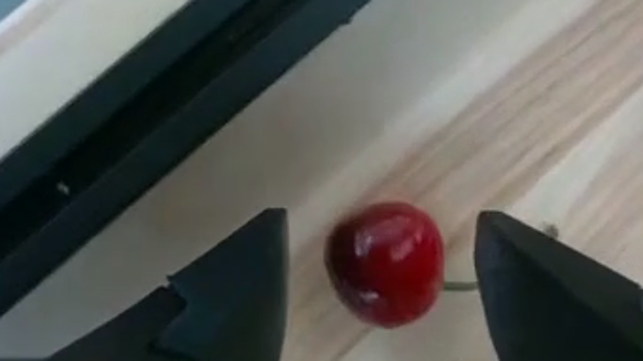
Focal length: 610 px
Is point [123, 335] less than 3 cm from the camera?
no
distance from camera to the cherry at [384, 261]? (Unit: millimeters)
118 mm
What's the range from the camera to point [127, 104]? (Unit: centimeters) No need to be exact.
10 cm
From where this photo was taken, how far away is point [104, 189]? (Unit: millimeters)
109 mm
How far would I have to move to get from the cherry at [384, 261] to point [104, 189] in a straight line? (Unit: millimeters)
53 mm
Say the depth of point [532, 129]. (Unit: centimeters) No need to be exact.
13 cm
